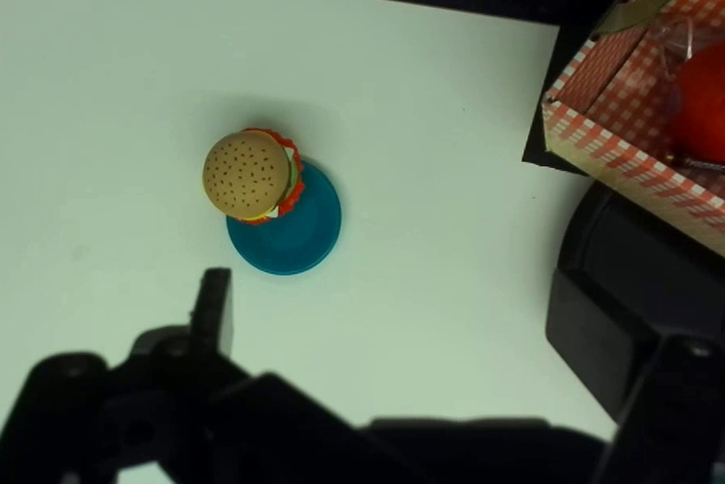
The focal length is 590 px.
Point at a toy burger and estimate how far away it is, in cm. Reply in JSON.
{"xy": [252, 164], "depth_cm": 43.4}
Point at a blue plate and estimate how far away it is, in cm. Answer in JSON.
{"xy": [284, 245], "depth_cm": 50.0}
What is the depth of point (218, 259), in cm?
51.8
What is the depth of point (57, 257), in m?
0.553
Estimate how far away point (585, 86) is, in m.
0.380
